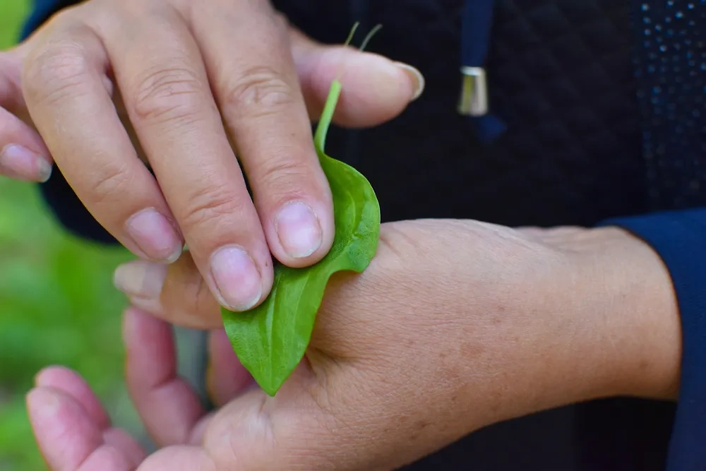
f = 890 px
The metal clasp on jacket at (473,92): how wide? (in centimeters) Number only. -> 0.9
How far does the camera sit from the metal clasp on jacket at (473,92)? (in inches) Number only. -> 11.4
